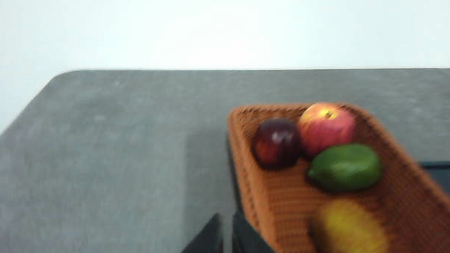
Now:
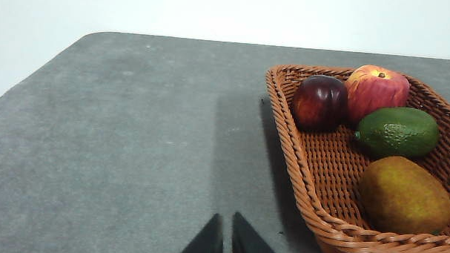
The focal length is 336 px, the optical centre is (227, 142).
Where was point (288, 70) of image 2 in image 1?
[247, 111]
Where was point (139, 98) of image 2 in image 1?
[112, 145]
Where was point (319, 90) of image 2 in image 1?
[274, 133]
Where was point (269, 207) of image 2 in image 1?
hidden
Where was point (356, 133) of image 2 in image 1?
[310, 172]
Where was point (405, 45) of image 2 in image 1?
[360, 60]
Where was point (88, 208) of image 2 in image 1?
out of view
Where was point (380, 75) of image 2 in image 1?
[327, 115]
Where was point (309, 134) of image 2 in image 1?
[271, 171]
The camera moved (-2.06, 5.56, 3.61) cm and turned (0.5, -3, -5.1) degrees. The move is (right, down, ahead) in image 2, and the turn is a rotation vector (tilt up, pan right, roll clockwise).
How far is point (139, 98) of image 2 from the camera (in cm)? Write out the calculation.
Same point in image 1: (112, 145)
Lens distortion: small
Corrected for the turn = (112, 145) rotated by (-0.5, 3, 5.1) degrees = (131, 139)
Disparity in y = 139 - 98 = 41 px
Pixels from centre = 139 - 142 = -3 px
Depth = (focal length * move down - pixels from centre * move ahead) / disparity = (336 * 5.56 - (-3) * 3.61) / 41 = (1868.16 - (-10.83)) / 41 = 1878.99 / 41 = 45.8 cm
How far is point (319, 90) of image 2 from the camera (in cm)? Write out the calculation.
Same point in image 1: (274, 133)
Lens distortion: small
Corrected for the turn = (274, 133) rotated by (-0.5, 3, 5.1) degrees = (293, 141)
Disparity in y = 141 - 90 = 51 px
Pixels from centre = 141 - 142 = -1 px
Depth = (focal length * move down - pixels from centre * move ahead) / disparity = (336 * 5.56 - (-1) * 3.61) / 51 = (1868.16 - (-3.61)) / 51 = 1871.77 / 51 = 36.7 cm
